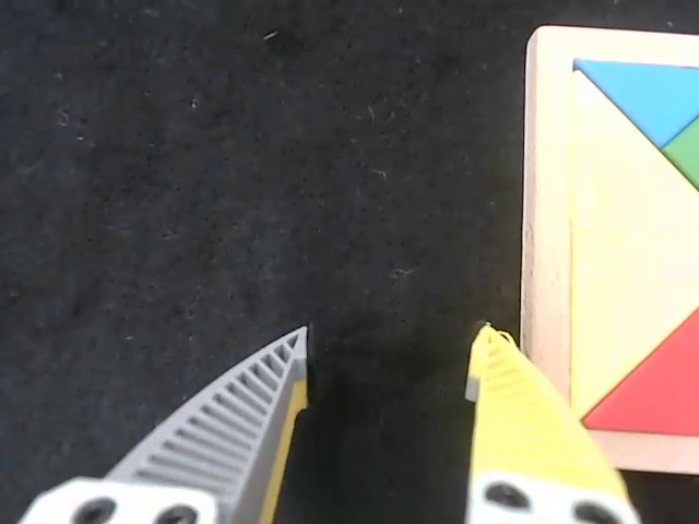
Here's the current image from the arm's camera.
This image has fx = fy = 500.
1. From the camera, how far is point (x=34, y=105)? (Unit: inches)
Approximately 5.6 inches
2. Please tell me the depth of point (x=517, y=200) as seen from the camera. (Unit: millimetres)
Approximately 140 millimetres
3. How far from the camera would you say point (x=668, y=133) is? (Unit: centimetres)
Approximately 13.7 centimetres
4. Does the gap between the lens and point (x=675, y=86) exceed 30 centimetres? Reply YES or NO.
NO
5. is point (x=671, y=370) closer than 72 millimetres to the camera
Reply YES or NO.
NO
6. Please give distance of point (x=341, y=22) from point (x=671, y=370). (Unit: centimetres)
Approximately 13.1 centimetres
